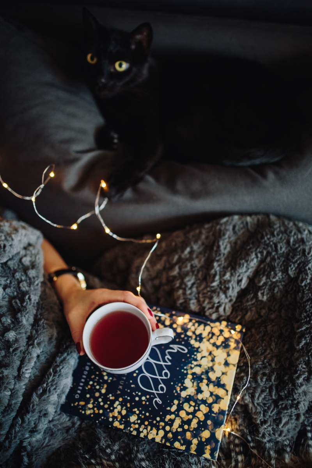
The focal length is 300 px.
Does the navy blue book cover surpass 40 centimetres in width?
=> no
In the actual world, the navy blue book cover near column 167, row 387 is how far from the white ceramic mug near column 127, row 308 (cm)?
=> The navy blue book cover near column 167, row 387 and the white ceramic mug near column 127, row 308 sit about 11.9 centimetres from each other.
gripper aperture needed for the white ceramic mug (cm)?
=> The real width of the white ceramic mug is roughly 8.3 centimetres.
